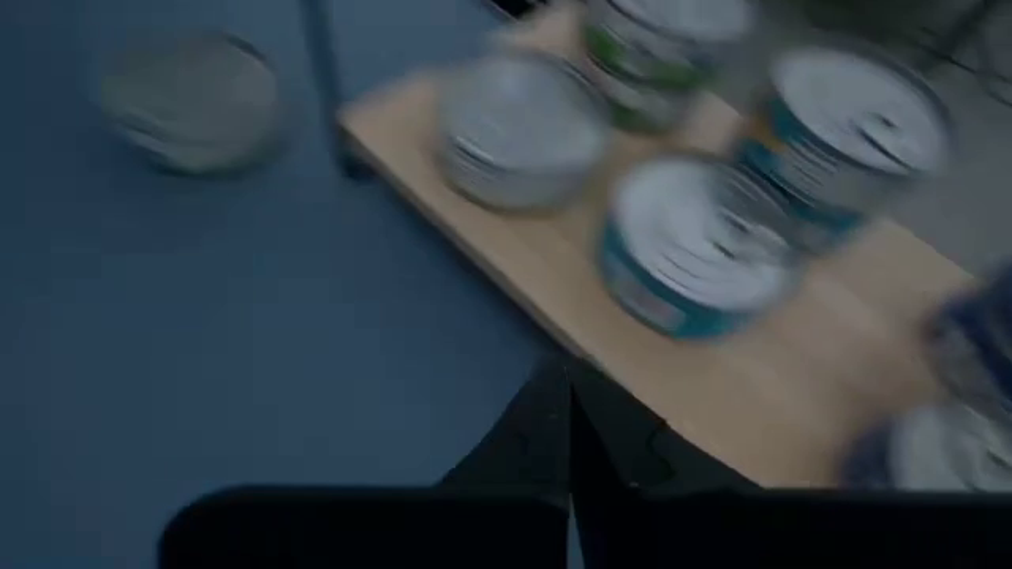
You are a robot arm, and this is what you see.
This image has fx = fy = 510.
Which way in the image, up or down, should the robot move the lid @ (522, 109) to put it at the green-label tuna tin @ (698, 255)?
down

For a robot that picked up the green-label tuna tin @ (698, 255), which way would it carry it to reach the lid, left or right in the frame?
left

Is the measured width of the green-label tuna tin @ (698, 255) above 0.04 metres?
yes

